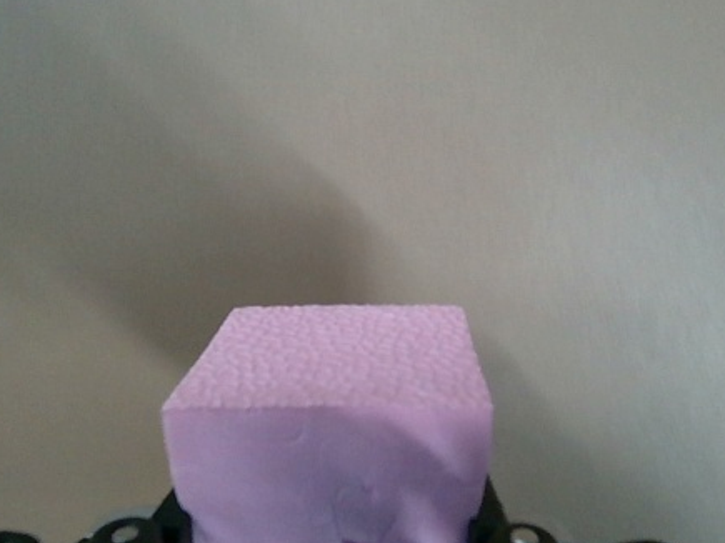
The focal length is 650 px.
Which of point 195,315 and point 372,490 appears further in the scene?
point 195,315

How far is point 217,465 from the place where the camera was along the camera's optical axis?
0.119 metres

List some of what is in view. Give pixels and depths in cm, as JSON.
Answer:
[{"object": "pink cube", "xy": [332, 472], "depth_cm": 11.8}]

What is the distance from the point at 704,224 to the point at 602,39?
0.072 m

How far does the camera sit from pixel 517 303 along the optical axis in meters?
0.228

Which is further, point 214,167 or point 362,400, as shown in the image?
point 214,167

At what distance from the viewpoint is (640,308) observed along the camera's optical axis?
22.5cm

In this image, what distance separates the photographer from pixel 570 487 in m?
0.244

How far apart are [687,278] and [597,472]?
0.261 ft

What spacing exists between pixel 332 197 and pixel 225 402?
0.386 ft

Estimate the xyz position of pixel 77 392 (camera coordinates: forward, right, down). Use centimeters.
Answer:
(24.7, -10.7, 4.6)

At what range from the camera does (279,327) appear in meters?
0.150

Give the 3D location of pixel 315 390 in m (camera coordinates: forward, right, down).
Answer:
(0.120, -0.009, 0.022)

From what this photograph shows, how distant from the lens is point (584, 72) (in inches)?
8.18

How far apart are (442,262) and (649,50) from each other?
0.097 metres

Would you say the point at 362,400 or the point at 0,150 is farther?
the point at 0,150

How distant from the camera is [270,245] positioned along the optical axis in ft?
0.749

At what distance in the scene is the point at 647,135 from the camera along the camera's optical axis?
0.211 metres
